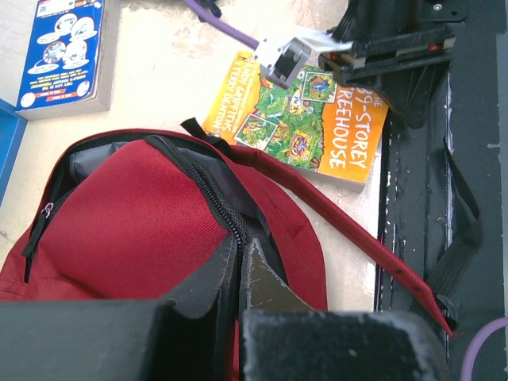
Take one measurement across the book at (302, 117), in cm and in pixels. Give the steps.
Physical span: about 19.6 cm
Edges: (223, 84), (375, 148)
Apparent span = sqrt((375 - 223)^2 + (148 - 84)^2) = 165 px
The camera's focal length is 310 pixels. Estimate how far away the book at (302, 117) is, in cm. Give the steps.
Depth = focal length * physical span / apparent span = 310 * 19.6 / 165 = 36.8 cm
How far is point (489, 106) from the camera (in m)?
0.34
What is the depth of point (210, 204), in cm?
18.6
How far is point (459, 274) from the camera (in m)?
0.30
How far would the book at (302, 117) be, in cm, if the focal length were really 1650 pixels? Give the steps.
Depth = focal length * physical span / apparent span = 1650 * 19.6 / 165 = 196.0 cm
